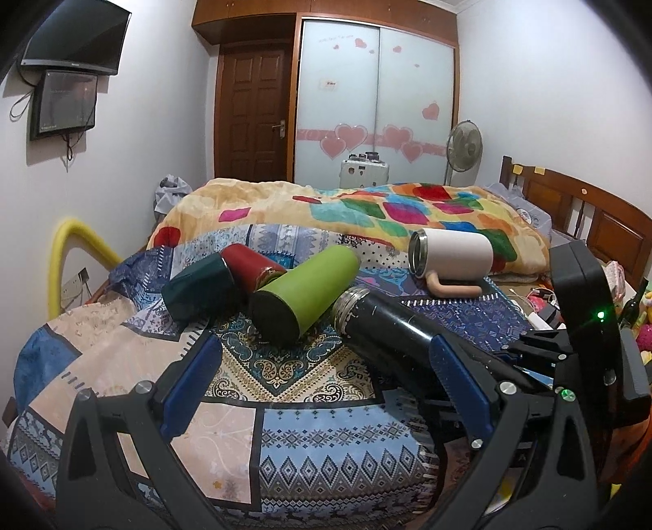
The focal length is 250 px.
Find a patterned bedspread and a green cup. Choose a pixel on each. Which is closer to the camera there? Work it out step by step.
Patterned bedspread: at (295, 437), depth ≈ 15.7 cm
Green cup: at (284, 308), depth ≈ 22.7 cm
Compare the depths: 15.7 < 22.7
Closer: patterned bedspread
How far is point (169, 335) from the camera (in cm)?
24.2
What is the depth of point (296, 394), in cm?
19.7
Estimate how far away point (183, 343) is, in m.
0.24
